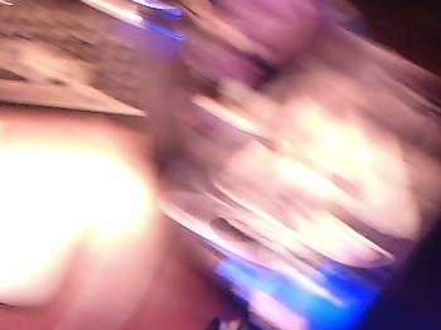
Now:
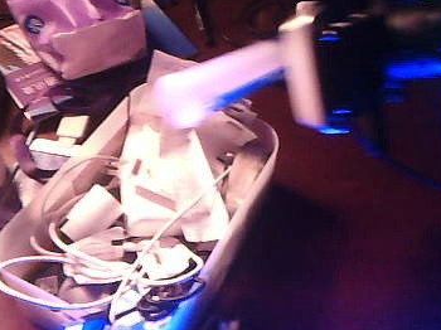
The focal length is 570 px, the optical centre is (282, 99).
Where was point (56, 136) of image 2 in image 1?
[220, 98]
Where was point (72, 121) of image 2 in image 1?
[236, 86]
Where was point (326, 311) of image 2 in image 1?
out of view
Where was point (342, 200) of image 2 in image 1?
out of view
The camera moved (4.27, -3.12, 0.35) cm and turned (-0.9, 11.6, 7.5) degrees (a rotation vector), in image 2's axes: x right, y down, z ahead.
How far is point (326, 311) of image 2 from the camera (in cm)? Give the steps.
In image 1: out of view, so can't triangulate
Depth by eye ≈ 50.5 cm
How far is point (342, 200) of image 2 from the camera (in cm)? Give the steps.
In image 1: out of view, so can't triangulate
Depth by eye ≈ 58.5 cm
